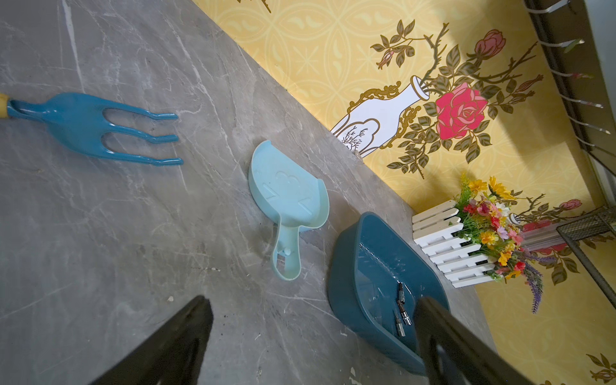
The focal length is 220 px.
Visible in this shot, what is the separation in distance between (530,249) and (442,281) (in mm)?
392

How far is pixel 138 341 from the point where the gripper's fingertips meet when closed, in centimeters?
16.2

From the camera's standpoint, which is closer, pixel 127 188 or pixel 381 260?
pixel 127 188

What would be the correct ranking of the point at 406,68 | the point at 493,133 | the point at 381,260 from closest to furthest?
1. the point at 381,260
2. the point at 406,68
3. the point at 493,133

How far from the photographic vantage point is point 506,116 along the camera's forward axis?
0.489 metres

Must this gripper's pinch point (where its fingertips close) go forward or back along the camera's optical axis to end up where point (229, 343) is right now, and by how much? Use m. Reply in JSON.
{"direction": "forward", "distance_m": 0.108}

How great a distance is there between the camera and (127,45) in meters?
0.271

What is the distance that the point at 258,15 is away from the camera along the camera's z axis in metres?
0.425

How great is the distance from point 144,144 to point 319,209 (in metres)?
0.252

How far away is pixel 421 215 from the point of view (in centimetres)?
61.9

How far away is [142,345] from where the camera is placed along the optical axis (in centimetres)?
6.7

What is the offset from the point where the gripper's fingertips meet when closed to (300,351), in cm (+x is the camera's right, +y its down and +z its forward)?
(-1.1, 12.5, 14.9)

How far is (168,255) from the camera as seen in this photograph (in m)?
0.202

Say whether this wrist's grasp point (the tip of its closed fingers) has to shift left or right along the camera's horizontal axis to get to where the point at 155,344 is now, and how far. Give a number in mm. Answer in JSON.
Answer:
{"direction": "left", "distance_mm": 49}

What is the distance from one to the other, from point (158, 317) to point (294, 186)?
0.230 m

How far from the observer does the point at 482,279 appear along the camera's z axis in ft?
1.861

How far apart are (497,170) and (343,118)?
1.453 feet

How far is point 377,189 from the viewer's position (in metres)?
0.576

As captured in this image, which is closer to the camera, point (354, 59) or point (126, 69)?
point (126, 69)

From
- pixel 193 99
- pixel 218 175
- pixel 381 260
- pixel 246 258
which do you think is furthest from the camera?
pixel 381 260

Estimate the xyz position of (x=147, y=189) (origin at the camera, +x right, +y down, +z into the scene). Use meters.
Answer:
(-0.163, 0.003, 0.215)

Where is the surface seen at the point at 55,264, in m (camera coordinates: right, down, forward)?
(-0.184, 0.053, 0.155)

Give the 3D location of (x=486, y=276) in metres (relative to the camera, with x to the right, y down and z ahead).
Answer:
(0.459, 0.217, 0.558)

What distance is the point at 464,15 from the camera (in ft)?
1.264

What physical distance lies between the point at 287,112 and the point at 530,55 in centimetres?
47.8

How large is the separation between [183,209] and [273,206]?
0.117 m

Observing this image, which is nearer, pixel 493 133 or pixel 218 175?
pixel 218 175
